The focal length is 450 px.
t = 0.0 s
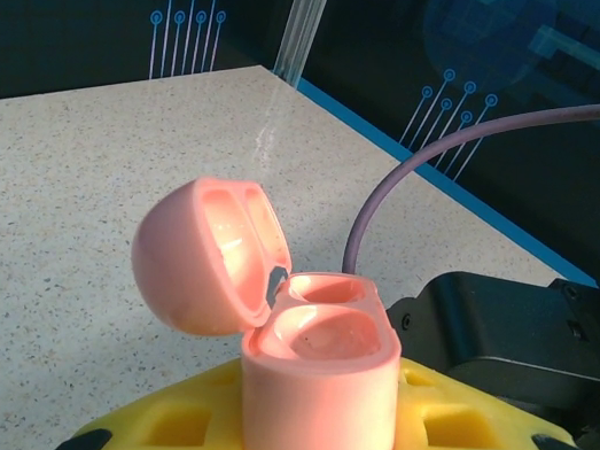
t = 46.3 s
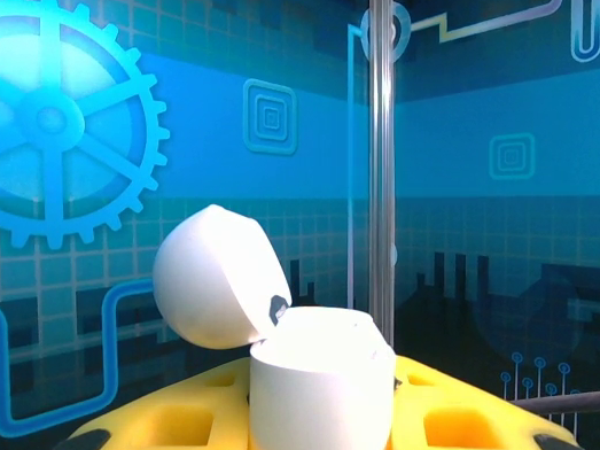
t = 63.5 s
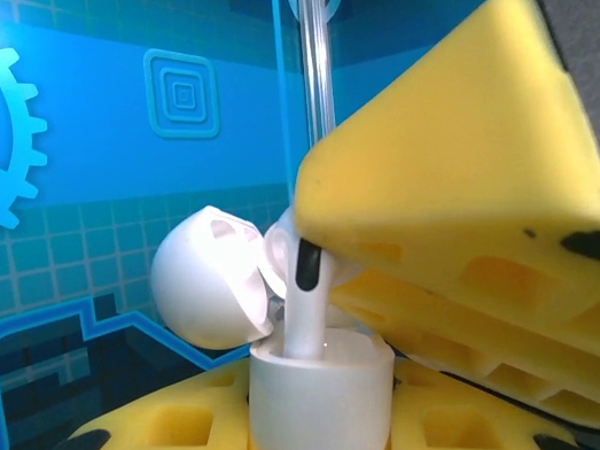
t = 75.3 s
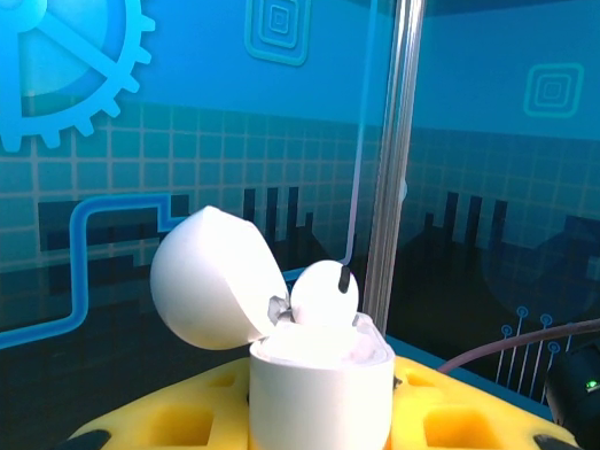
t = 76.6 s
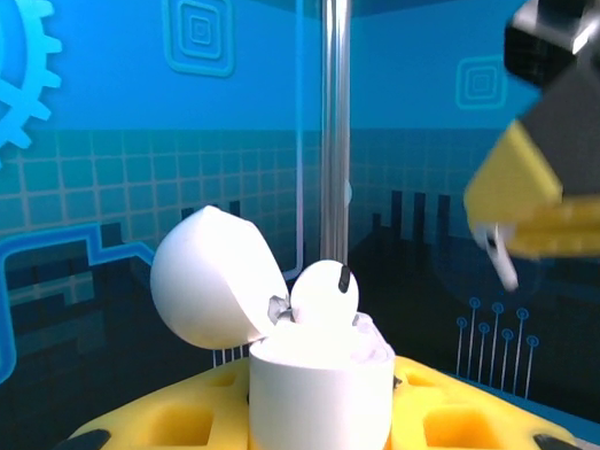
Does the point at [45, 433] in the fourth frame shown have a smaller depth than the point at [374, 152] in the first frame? yes
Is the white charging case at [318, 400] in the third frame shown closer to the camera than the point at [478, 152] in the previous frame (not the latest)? yes
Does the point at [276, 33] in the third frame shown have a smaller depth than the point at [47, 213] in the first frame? no
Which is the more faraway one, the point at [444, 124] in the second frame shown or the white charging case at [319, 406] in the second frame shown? the point at [444, 124] in the second frame shown
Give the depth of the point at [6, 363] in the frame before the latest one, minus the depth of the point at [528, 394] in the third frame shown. 15.5 in
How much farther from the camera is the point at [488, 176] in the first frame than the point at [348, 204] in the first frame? 4.6 in
